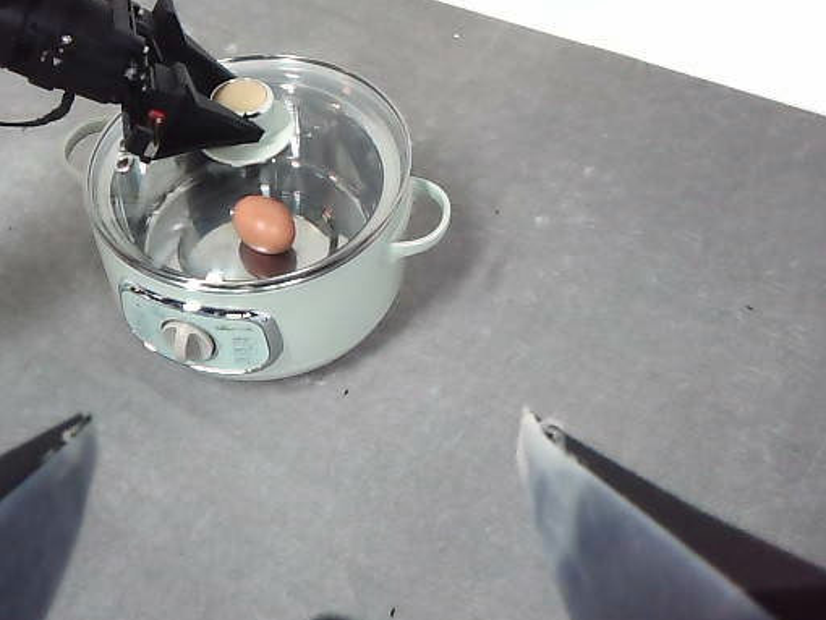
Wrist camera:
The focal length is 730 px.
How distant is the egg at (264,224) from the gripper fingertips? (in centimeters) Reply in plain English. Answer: Straight-line range from the fingertips to the egg at (264,224): 43.7 centimeters.
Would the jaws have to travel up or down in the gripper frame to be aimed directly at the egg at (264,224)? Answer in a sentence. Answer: For pointing at the egg at (264,224), the required vertical shift in gripper coordinates is down.
